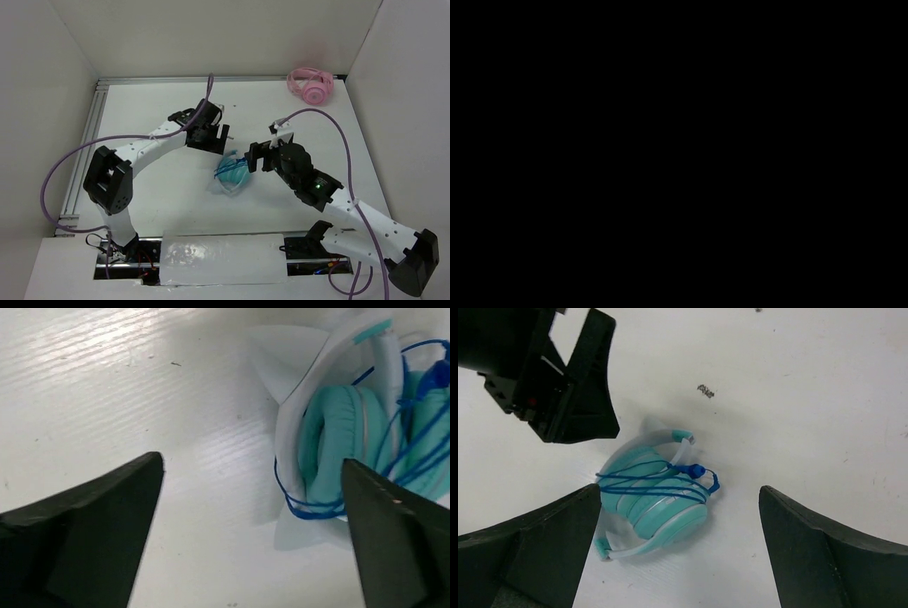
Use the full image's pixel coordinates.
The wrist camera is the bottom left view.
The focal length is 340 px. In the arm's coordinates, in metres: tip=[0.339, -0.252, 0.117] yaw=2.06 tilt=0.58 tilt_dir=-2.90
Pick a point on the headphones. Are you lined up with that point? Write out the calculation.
Headphones: at (333, 443)
Spot straight below the gripper: (235, 404)
Offset right in the image ~ 0.049 m
Offset up in the image ~ -0.007 m
Image right, in the arm's axes = (cos(yaw), sin(yaw)) = (cos(2.06), sin(2.06)) = (-0.470, 0.883)
Image up, in the arm's axes = (-sin(yaw), cos(yaw)) = (-0.883, -0.470)
Move = offset right * image right + offset up * image up = 0.049 * (-0.470, 0.883) + (-0.007) * (-0.883, -0.470) = (-0.017, 0.047) m
New position = tip + move = (0.339, -0.252) + (-0.017, 0.047) = (0.322, -0.205) m
Distance to move = sqrt((-0.017)**2 + 0.047**2) = 0.050 m
Lined up (within 0.02 m)? 0.050 >= 0.02, so no
